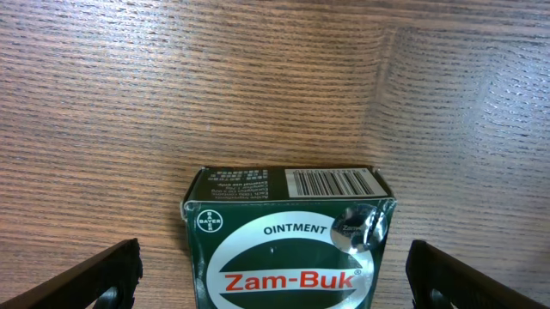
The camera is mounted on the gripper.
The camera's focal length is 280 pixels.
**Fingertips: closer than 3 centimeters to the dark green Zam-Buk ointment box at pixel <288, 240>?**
yes

